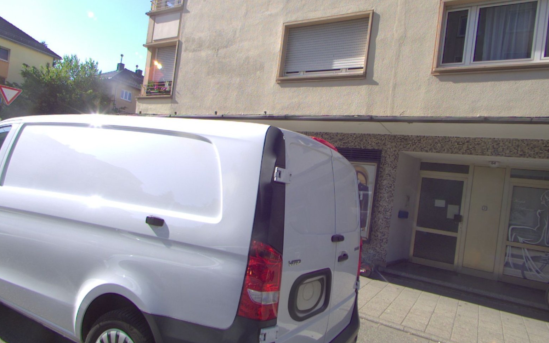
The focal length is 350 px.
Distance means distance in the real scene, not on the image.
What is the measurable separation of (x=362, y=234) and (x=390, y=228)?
16.2 ft

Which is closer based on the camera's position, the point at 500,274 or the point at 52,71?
the point at 500,274

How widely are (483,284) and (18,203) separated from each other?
818 centimetres

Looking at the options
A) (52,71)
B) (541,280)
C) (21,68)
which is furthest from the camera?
(21,68)

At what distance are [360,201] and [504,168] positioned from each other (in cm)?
638

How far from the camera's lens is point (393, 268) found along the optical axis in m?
7.42

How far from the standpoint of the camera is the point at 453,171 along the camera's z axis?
26.3ft

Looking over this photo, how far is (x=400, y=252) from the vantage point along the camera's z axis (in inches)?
314

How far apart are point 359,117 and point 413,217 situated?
8.61ft

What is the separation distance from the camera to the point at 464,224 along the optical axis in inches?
307

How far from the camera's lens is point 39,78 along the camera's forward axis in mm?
32129

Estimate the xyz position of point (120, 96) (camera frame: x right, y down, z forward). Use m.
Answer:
(-20.18, -9.41, 46.15)

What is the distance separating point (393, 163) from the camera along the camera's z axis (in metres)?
7.41

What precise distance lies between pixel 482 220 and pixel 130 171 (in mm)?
7745

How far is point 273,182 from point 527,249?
7677 millimetres

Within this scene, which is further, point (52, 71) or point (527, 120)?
point (52, 71)

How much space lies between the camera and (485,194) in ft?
25.2

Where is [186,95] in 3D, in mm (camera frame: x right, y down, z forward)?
(-2660, -2218, 10671)

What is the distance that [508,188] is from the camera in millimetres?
7472

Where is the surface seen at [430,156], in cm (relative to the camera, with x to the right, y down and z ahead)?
(333, -30, 751)

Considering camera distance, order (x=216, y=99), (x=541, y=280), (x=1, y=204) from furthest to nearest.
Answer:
(x=216, y=99)
(x=541, y=280)
(x=1, y=204)

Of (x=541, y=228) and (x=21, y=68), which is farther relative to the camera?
(x=21, y=68)

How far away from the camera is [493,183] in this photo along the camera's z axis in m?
7.62
